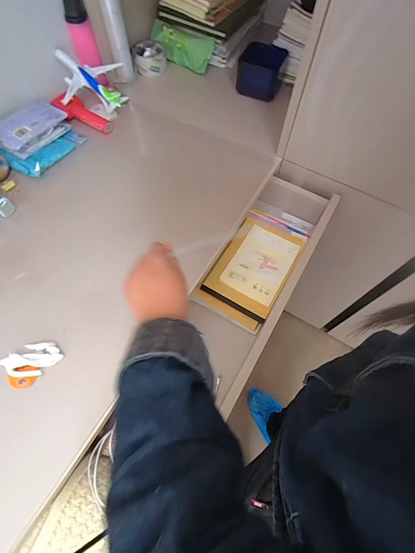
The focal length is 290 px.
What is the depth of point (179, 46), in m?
0.781
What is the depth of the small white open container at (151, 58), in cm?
80.0
